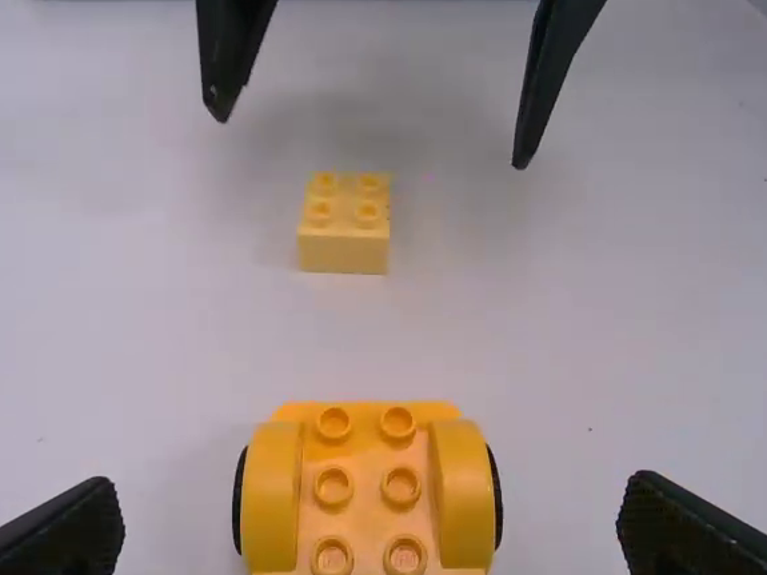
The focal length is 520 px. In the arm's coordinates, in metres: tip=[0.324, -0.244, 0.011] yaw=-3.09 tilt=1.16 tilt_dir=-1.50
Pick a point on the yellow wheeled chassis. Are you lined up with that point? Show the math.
Yellow wheeled chassis: pixel (371, 563)
Spot straight below the gripper: (378, 547)
Offset right in the image ~ -0.001 m
Offset up in the image ~ -0.003 m
Image right, in the arm's axes = (cos(yaw), sin(yaw)) = (cos(-3.09), sin(-3.09)) = (-0.999, -0.052)
Image up, in the arm's axes = (-sin(yaw), cos(yaw)) = (0.052, -0.999)
Move = offset right * image right + offset up * image up = -0.001 * (-0.999, -0.052) + (-0.003) * (0.052, -0.999) = (0.001, 0.003) m
New position = tip + move = (0.324, -0.244) + (0.001, 0.003) = (0.325, -0.241) m
Distance to move = sqrt(0.001**2 + 0.003**2) = 0.003 m
Lined up (within 0.02 m)? 0.003 < 0.02, so yes
